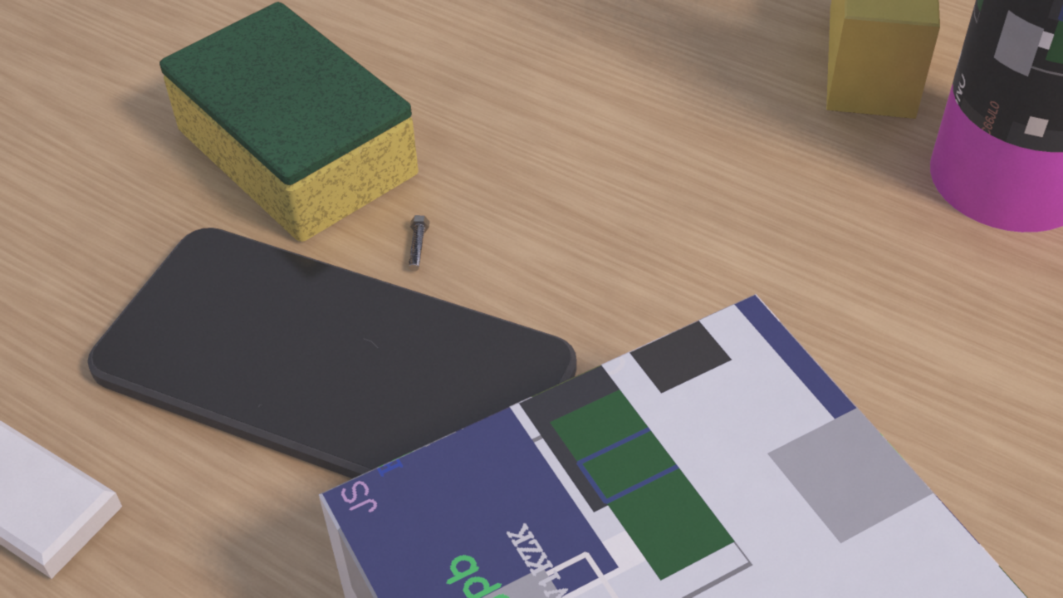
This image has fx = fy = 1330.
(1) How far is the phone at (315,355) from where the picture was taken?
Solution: Roughly 446 mm.
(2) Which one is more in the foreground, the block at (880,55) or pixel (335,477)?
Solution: Pixel (335,477) is in front.
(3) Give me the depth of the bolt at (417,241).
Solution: Close to 484 mm.
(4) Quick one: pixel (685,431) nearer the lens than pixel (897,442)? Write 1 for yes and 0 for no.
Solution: 1
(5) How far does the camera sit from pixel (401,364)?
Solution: It's roughly 443 mm from the lens.
